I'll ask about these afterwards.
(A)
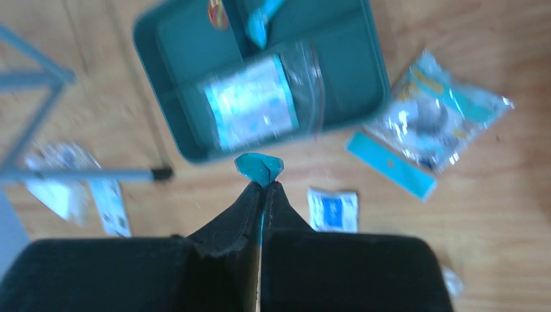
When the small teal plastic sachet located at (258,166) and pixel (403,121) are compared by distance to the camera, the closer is the small teal plastic sachet located at (258,166).
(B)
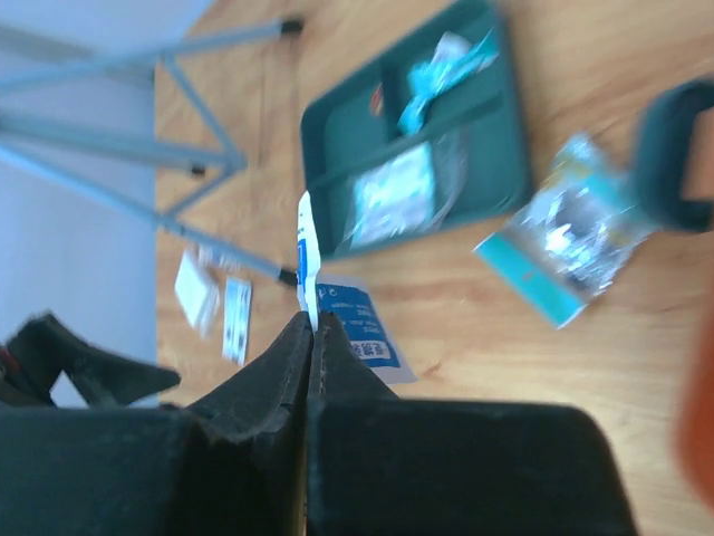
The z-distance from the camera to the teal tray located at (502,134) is 0.333m.
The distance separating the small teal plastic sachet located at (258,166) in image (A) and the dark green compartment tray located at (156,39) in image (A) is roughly 0.228m.
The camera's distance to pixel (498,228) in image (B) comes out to 0.339m.
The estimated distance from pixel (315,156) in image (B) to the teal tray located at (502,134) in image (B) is 0.197m.
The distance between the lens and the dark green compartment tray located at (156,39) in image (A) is 0.291m.
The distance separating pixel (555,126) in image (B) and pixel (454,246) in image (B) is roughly 0.106m.
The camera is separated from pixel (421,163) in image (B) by 0.381m.
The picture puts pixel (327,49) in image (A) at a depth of 0.234m.
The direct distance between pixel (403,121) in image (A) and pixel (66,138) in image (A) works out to 0.448m.
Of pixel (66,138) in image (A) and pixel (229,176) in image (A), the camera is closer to pixel (229,176) in image (A).
